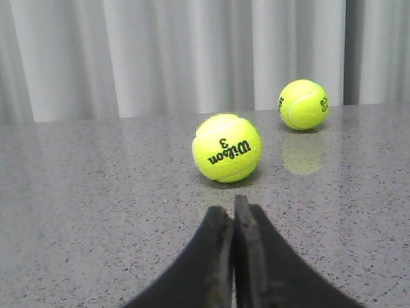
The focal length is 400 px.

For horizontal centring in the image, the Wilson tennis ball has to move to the left.
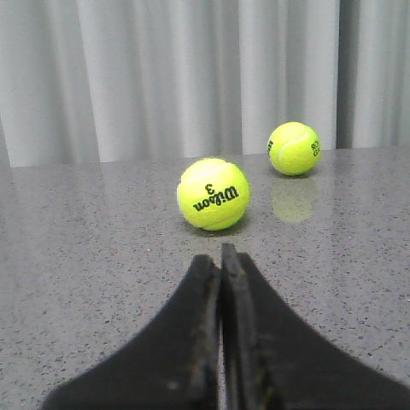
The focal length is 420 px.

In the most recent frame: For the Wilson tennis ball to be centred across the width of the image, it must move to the left.
